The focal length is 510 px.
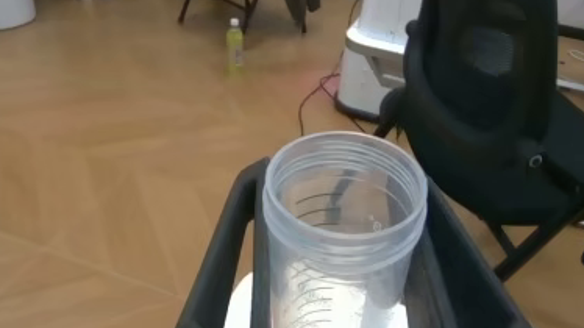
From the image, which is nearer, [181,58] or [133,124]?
[133,124]

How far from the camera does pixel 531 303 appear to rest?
4.060 ft

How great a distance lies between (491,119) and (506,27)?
0.140 meters

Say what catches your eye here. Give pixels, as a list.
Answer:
- clear ridged tube (342, 272)

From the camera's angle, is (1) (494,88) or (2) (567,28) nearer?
(1) (494,88)

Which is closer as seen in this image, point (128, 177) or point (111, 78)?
point (128, 177)

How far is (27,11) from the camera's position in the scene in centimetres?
238.3

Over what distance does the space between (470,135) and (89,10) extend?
7.483 ft

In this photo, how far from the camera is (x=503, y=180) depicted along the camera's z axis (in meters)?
0.839

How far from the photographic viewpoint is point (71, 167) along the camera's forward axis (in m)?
1.554

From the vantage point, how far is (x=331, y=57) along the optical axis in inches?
91.38

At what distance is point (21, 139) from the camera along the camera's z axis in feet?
5.448

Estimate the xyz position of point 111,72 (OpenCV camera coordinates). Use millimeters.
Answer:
(-726, -365, 2056)

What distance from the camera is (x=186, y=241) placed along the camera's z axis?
133.4 centimetres

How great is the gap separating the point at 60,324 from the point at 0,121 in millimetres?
945

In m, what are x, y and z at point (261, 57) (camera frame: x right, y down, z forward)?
(-0.135, -0.469, 2.270)

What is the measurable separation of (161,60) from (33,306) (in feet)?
4.255

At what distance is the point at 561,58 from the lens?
2551 mm
